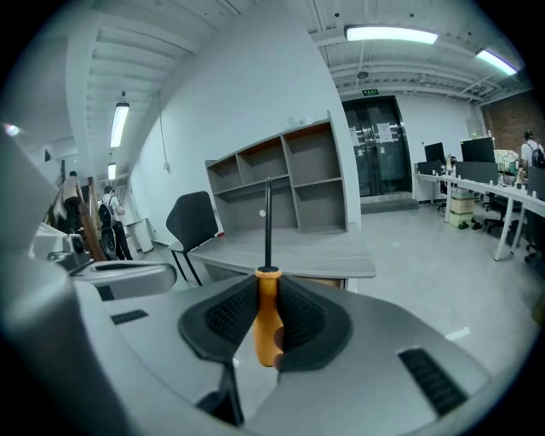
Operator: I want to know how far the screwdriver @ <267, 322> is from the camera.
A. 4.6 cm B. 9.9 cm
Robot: B
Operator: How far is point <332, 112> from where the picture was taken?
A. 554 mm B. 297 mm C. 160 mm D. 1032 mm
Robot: A
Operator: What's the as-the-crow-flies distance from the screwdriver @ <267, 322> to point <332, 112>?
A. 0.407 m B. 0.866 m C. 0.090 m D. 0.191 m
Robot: B
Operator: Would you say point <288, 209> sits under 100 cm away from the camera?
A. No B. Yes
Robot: B
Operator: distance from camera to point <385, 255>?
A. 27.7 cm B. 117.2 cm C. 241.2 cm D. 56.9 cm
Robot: B
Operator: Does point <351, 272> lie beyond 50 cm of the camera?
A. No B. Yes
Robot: A
